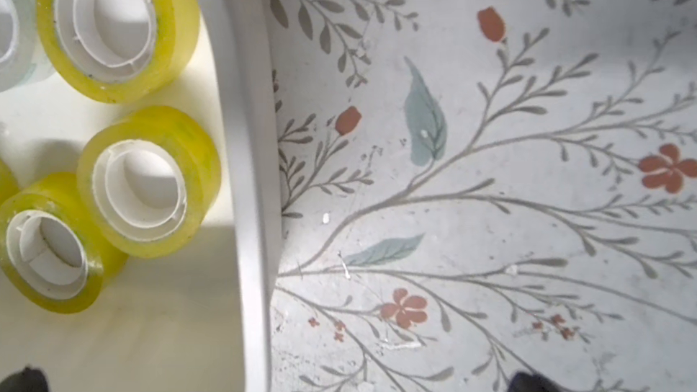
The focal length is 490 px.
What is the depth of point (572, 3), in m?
0.134
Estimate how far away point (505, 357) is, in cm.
17.1
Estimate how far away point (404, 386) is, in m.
0.185
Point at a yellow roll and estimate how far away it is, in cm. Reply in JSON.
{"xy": [59, 259], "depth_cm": 20.2}
